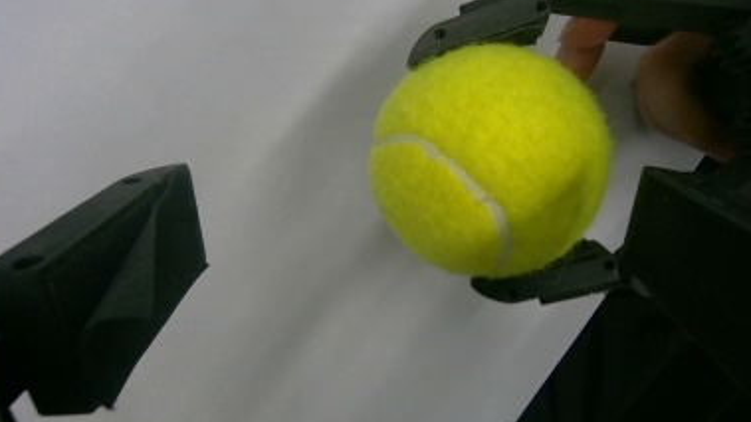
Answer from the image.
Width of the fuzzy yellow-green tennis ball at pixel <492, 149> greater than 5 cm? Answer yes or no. yes
